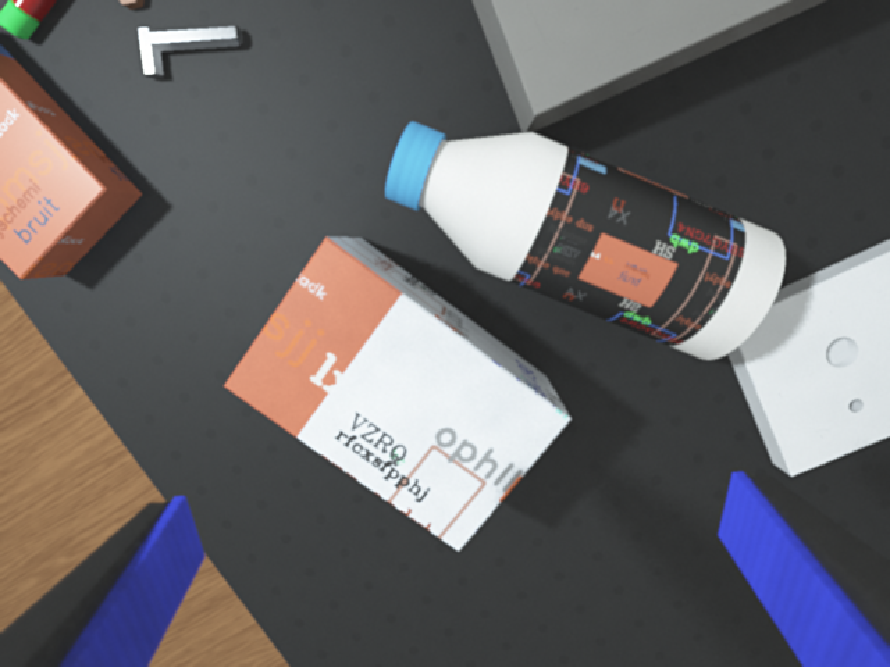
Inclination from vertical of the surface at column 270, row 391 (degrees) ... 90
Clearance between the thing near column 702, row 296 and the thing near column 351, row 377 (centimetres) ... 2.1
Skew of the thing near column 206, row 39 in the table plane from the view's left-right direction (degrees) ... 3
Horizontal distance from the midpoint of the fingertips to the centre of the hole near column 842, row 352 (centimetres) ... 16.0
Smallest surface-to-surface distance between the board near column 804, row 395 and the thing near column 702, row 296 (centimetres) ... 1.2
